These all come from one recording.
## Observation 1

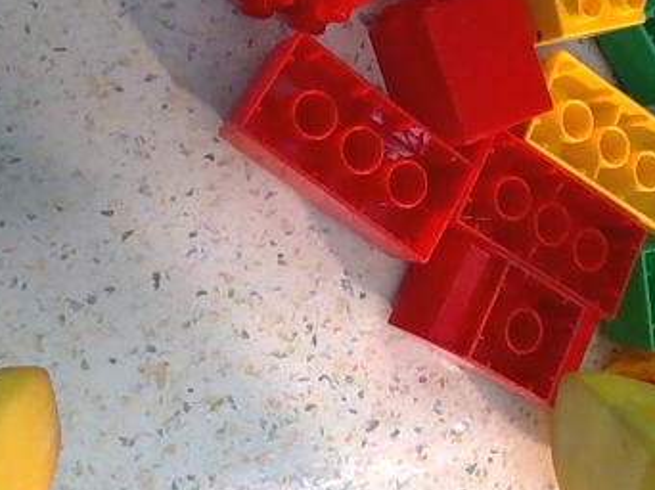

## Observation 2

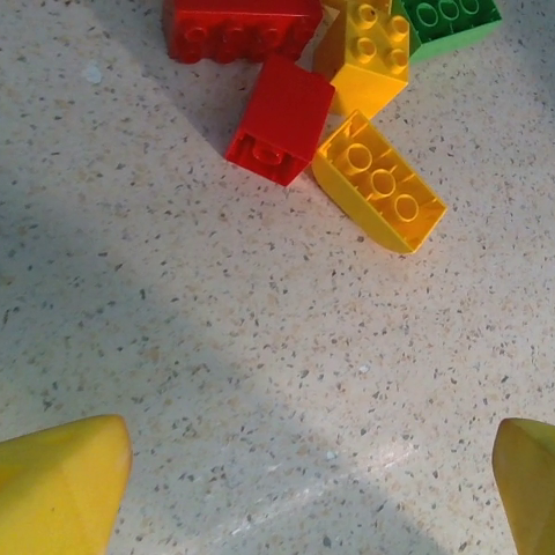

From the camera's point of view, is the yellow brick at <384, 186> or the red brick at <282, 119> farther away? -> yellow brick
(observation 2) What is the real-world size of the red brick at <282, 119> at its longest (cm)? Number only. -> 4.8
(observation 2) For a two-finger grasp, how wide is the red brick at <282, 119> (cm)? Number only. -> 3.2
